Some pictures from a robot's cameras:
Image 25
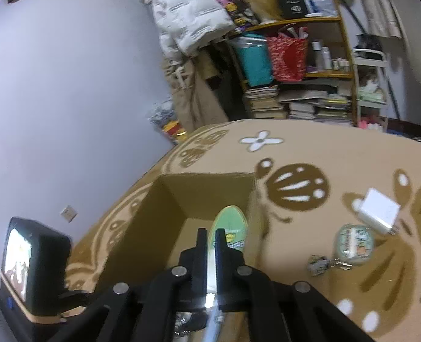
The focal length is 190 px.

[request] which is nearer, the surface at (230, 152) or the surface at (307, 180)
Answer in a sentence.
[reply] Out of the surface at (230, 152) and the surface at (307, 180), closest to the camera is the surface at (307, 180).
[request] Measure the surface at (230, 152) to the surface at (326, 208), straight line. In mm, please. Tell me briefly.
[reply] Straight-line distance, the surface at (230, 152) to the surface at (326, 208): 265mm.
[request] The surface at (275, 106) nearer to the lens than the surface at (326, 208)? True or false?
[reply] False
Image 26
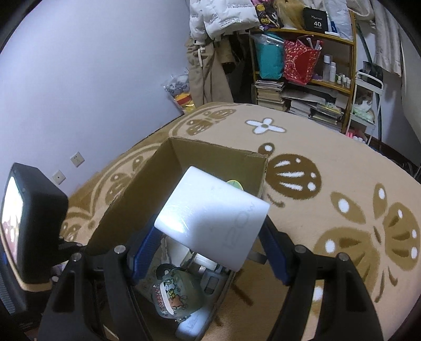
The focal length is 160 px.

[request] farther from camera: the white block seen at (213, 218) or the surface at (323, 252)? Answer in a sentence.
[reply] Between the white block seen at (213, 218) and the surface at (323, 252), the one lying at greater depth is the surface at (323, 252).
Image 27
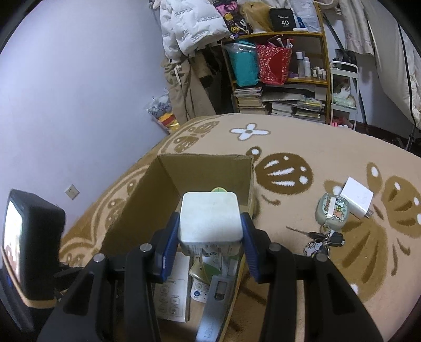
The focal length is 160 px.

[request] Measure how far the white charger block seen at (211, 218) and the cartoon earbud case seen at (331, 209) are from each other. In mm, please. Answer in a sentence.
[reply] The distance of the white charger block seen at (211, 218) from the cartoon earbud case seen at (331, 209) is about 200mm.
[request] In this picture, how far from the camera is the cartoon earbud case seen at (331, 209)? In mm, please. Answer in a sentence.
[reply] Seen from the camera, the cartoon earbud case seen at (331, 209) lies at a depth of 188mm.
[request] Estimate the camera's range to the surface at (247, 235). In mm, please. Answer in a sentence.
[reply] The surface at (247, 235) lies at roughly 92mm from the camera.
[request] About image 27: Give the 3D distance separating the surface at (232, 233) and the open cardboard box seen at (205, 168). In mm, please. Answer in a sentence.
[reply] Measured in 3D, the distance from the surface at (232, 233) to the open cardboard box seen at (205, 168) is 141mm.
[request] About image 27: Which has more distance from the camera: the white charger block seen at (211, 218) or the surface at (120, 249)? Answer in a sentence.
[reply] Measured from the camera, the farther of the surface at (120, 249) and the white charger block seen at (211, 218) is the surface at (120, 249).
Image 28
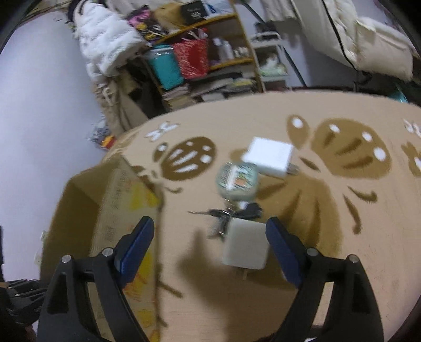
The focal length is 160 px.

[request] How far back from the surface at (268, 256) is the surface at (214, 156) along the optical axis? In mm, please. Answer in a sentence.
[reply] Seen from the camera, the surface at (214, 156) lies further off than the surface at (268, 256) by about 126mm.
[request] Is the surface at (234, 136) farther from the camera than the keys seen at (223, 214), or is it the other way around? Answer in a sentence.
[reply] Between the surface at (234, 136) and the keys seen at (223, 214), the object deeper in the scene is the surface at (234, 136).
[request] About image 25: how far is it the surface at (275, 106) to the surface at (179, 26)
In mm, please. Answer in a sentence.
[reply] The Euclidean distance from the surface at (275, 106) to the surface at (179, 26) measures 712mm.
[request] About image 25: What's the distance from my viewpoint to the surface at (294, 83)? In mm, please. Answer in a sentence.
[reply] The camera's distance to the surface at (294, 83) comes out to 976mm.
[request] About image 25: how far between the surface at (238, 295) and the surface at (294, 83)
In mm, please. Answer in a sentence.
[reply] Measured point to point, the surface at (238, 295) and the surface at (294, 83) are 1195mm apart.
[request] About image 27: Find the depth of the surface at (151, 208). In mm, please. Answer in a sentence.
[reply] From the lens, the surface at (151, 208) is about 226mm away.
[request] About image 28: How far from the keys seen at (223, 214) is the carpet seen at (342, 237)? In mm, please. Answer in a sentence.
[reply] The real-world distance between the carpet seen at (342, 237) and the keys seen at (223, 214) is approximately 149mm.
